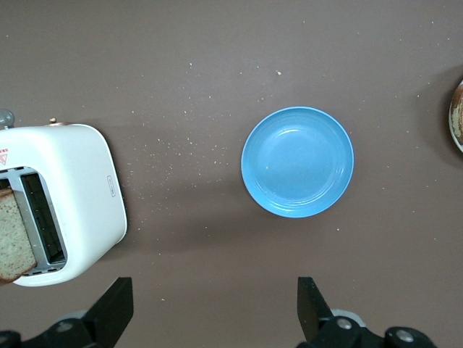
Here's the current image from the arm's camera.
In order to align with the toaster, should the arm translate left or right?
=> I'd say left.
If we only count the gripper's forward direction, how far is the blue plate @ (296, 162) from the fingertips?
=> Looks like 13.9 in.
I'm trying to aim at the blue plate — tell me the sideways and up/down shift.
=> The offset is 4.9 in to the right and 2.3 in up.
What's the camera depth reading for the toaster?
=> Depth: 14.8 in.
